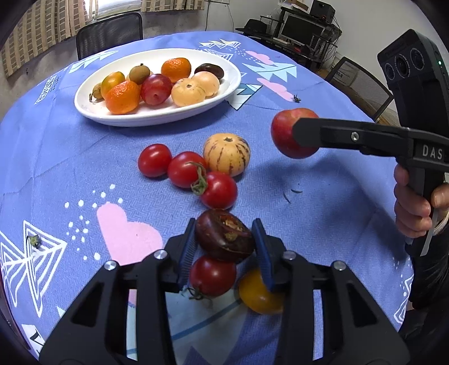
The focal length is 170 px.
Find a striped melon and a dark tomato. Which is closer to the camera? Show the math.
Striped melon: at (226, 154), depth ~ 13.5 cm
Dark tomato: at (224, 239), depth ~ 9.3 cm
Depths: 9.3 < 13.5
Answer: dark tomato
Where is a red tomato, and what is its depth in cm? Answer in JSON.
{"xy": [212, 276], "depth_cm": 9.1}
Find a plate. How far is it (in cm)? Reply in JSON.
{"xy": [93, 108], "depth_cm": 17.4}
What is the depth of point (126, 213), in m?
0.126
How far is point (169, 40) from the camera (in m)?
0.396
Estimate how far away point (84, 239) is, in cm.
10.3
